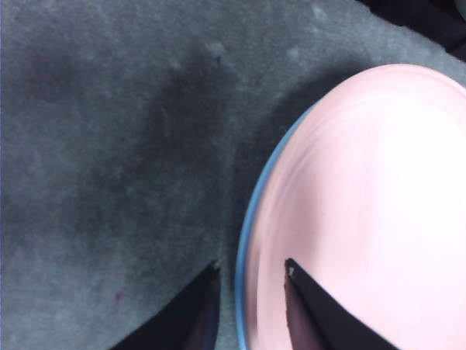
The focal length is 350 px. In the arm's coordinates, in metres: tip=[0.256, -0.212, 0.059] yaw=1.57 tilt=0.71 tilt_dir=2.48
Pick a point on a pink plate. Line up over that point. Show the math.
Pink plate: pixel (377, 197)
Where the gripper would land: (255, 271)
Error right in the image ≈ 0.089 m
Error up in the image ≈ 0.036 m
Image right, in the arm's axes = (cos(yaw), sin(yaw)) = (cos(1.57), sin(1.57)) = (0.001, 1.000)
Image up, in the arm's axes = (-sin(yaw), cos(yaw)) = (-1.000, 0.001)
Move = error right × image right + error up × image up = 0.089 × (0.001, 1.000) + 0.036 × (-1.000, 0.001) = (-0.036, 0.089) m
Goal = tip + move = (0.256, -0.212) + (-0.036, 0.089) = (0.220, -0.123) m
Length of the move = √((-0.036)² + 0.089²) = 0.096 m
Lined up before moving (within 0.02 m)? 0.096 ≥ 0.02, so no
